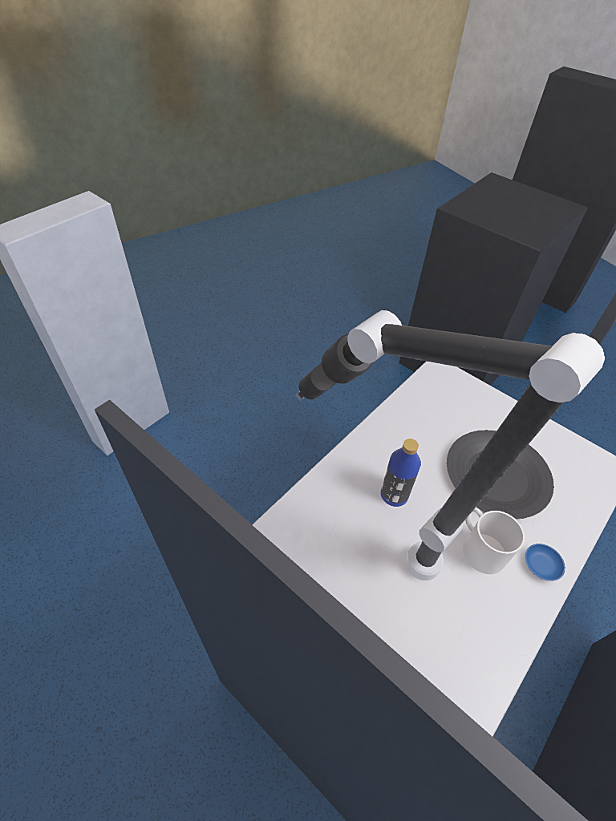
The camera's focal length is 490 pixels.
- What's the distance to pixel (512, 499) from the camera position?
- Around 43.9 in
- Camera-to-bottle seen at (401, 474) range?
- Around 39.3 in
- How far off is the mug seen at (496, 536) from the bowl seen at (545, 562)?
- Around 4.1 in
- Which one is less deep in the scene, pixel (581, 127) or pixel (528, 516)?
- Pixel (528, 516)
